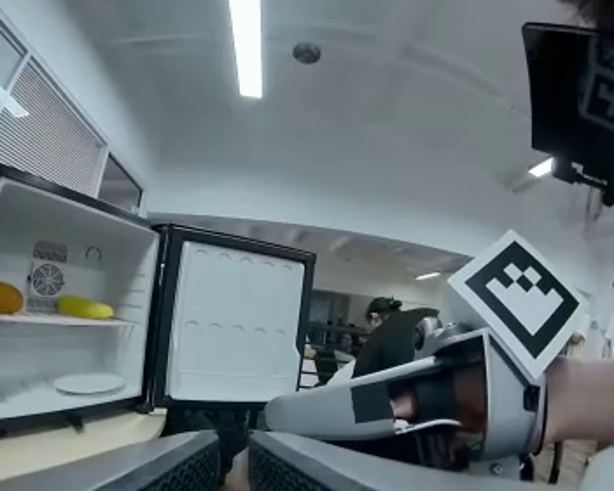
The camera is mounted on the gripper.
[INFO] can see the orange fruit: yes
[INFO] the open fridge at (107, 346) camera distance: 52.6 cm
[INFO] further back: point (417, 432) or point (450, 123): point (450, 123)
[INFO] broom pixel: not in frame
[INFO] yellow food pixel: (84, 310)
